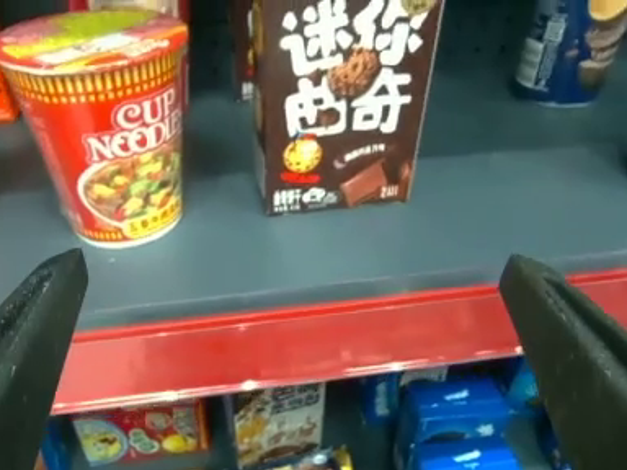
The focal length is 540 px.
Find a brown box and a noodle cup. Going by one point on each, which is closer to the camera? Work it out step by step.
Brown box: at (342, 98), depth ≈ 28.2 cm
Noodle cup: at (115, 123), depth ≈ 24.0 cm
Compare the depths: 24.0 < 28.2
Answer: noodle cup
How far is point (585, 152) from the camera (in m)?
0.378
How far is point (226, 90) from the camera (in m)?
0.479
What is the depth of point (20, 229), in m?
0.315
